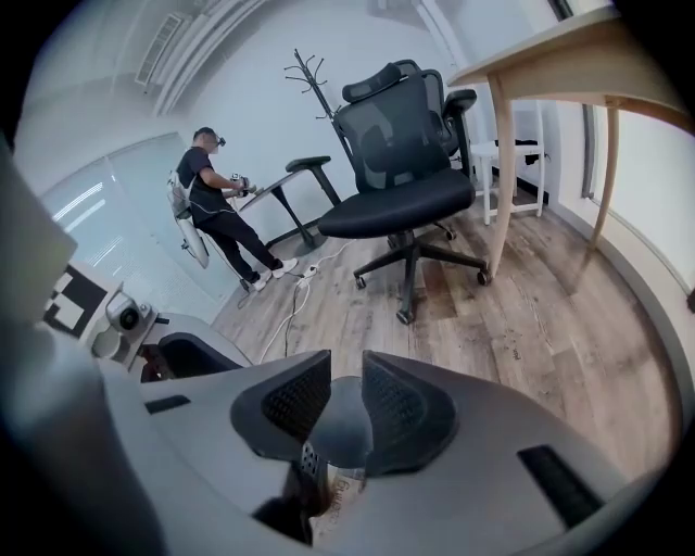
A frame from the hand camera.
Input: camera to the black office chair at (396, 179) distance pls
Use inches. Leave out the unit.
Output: 28.2
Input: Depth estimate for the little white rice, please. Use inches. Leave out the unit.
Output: Not in frame
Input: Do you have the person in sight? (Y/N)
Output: Y
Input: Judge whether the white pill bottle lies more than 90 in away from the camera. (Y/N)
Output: Not in the image
